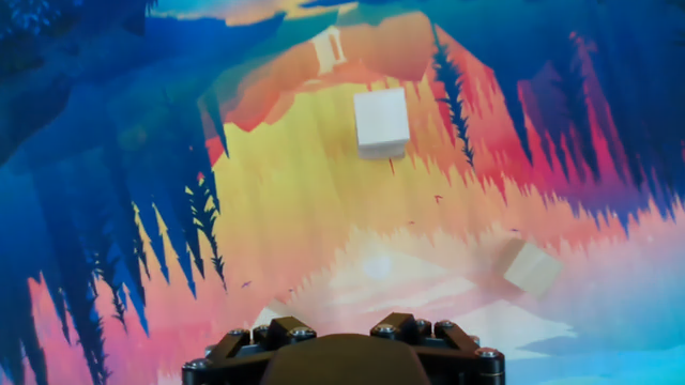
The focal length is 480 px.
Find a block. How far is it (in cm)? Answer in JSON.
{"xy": [381, 118], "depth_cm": 26.7}
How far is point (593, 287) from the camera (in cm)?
34.4
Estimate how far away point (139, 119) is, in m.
0.365
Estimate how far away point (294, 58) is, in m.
0.358
